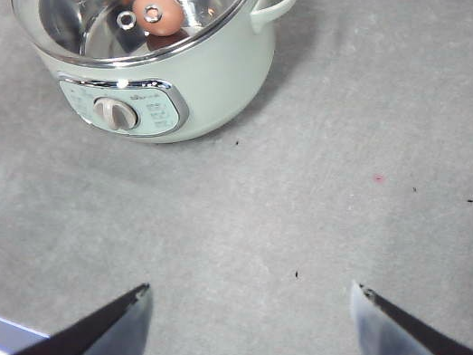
- Turn this picture through a full turn: is the lid then on the right or left of it?
- left
- Would you need to add to the lid's x-coordinate to reach the centre's x?
- yes
- In a horizontally flipped, selfie-style version of this photo, is the egg at <160, 16> on the left or right?
- right
